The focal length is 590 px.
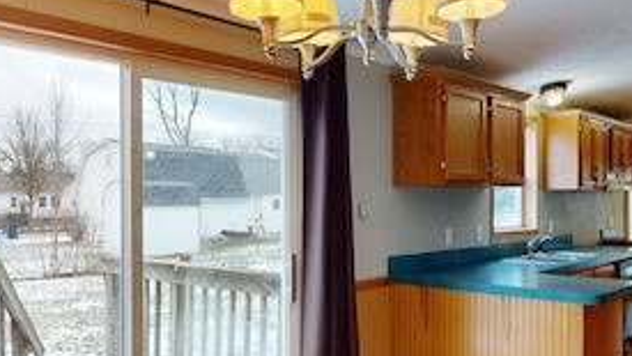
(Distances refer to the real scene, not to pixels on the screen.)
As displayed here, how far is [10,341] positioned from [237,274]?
1.04 metres

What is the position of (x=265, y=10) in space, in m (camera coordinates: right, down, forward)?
(-0.12, -0.42, 1.53)

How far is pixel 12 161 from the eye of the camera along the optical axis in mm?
2377

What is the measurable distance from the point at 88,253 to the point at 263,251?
0.91m

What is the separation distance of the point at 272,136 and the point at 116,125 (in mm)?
856

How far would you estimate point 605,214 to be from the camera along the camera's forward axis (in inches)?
251

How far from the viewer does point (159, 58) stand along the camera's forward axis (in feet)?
8.65

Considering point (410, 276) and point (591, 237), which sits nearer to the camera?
point (410, 276)

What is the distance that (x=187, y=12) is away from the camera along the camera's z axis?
8.89 ft

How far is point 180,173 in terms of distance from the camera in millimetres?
2807

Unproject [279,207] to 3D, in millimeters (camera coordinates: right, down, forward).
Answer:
(-179, 165, 3189)

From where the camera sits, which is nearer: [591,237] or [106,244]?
[106,244]

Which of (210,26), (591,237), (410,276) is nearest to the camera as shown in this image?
(210,26)

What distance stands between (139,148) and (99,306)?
2.24 feet

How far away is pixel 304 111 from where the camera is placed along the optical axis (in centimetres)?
314

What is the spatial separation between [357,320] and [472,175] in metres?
1.21

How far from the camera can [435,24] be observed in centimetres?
162

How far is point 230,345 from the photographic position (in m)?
3.09

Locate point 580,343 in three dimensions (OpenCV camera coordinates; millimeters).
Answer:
(1280, 800, 2719)

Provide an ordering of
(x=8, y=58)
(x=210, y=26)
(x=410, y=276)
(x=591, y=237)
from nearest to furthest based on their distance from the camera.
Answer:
1. (x=8, y=58)
2. (x=210, y=26)
3. (x=410, y=276)
4. (x=591, y=237)

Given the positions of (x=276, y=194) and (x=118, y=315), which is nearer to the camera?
(x=118, y=315)

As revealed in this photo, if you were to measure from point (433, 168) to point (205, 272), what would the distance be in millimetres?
1435

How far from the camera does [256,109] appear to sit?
3.15 meters
